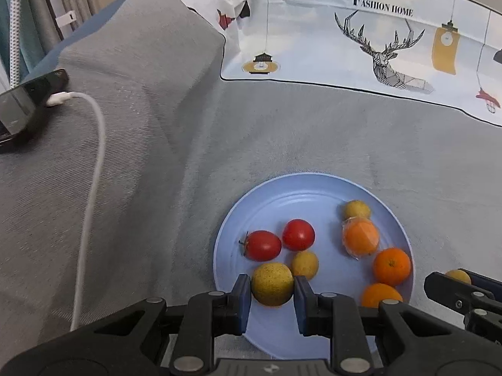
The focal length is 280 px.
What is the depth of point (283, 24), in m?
0.47
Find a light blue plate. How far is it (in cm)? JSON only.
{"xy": [274, 203], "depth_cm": 29.8}
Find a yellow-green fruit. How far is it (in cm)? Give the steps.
Position in the image: (272, 284)
Opposite edges: (272, 262), (273, 306)
Apparent span = √((273 - 272)² + (306 - 262)²) = 44 px
True span ≈ 2.3 cm
Depth = focal length × true span / apparent span = 280 × 2.3 / 44 = 14.6 cm
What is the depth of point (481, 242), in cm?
30.0
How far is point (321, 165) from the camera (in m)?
0.34
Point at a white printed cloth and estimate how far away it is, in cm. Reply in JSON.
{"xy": [395, 54], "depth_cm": 47.6}
